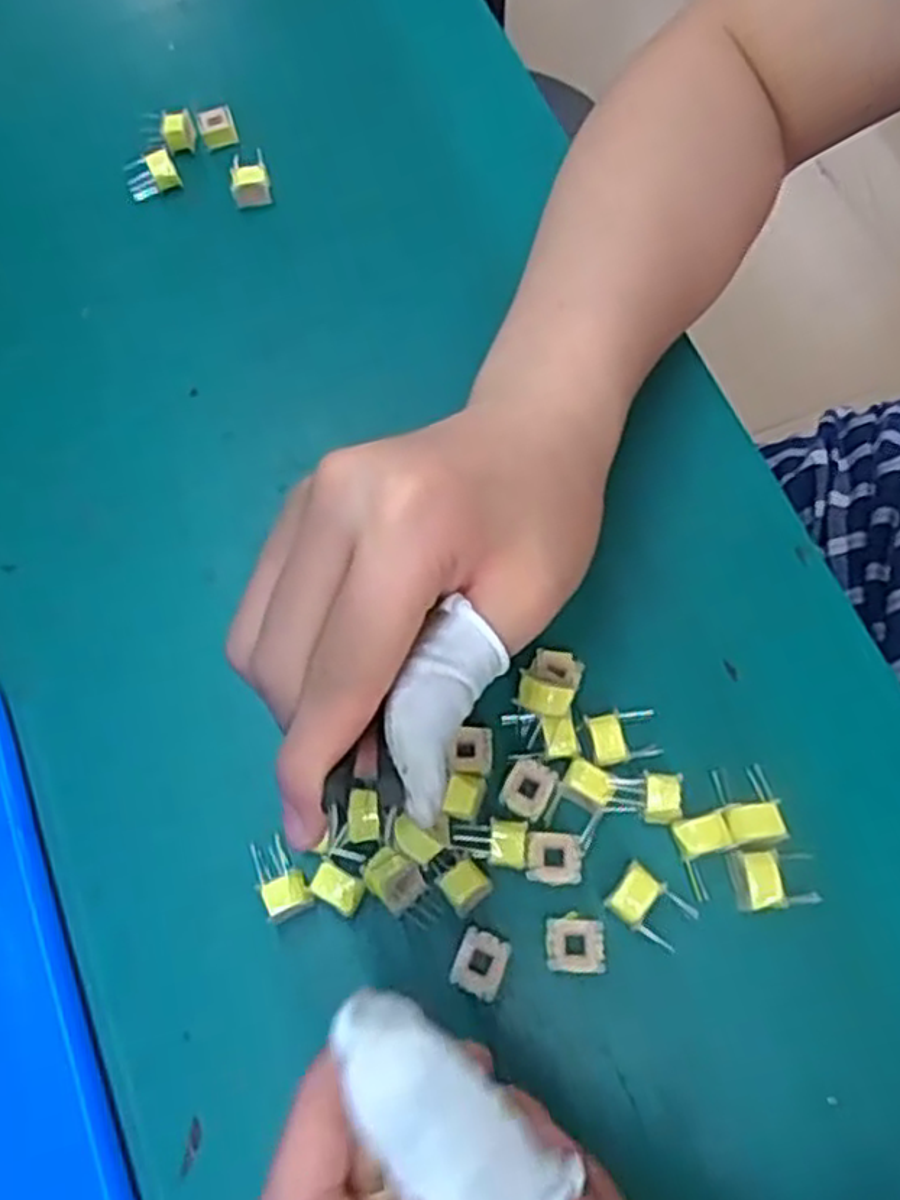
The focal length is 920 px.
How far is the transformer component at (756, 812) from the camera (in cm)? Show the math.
Endpoints: (751, 767), (779, 845)
True size ≈ 2.5 cm
Size in the image = √((779 − 751)² + (845 − 767)²) = 83 px
Depth = focal length × true size ÷ size in the image = 920 × 2.5 ÷ 83 = 27.7 cm
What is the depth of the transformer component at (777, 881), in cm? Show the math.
Endpoints: (734, 890), (818, 890)
True size ≈ 2.5 cm
Size in the image = 818 − 734 = 84 px
Depth = focal length × true size ÷ size in the image = 920 × 2.5 ÷ 84 = 27.4 cm
